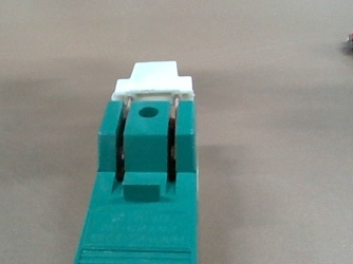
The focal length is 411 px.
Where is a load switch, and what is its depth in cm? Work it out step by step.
Location: (137, 248)
Opposite edges: (87, 213), (198, 213)
Apparent size = 198 - 87 = 111 px
Actual size ~ 4.2 cm
Distance = focal length * actual size / apparent size = 411 * 4.2 / 111 = 15.6 cm
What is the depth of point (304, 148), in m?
0.235
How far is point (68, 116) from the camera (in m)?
0.271
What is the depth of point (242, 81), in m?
0.298
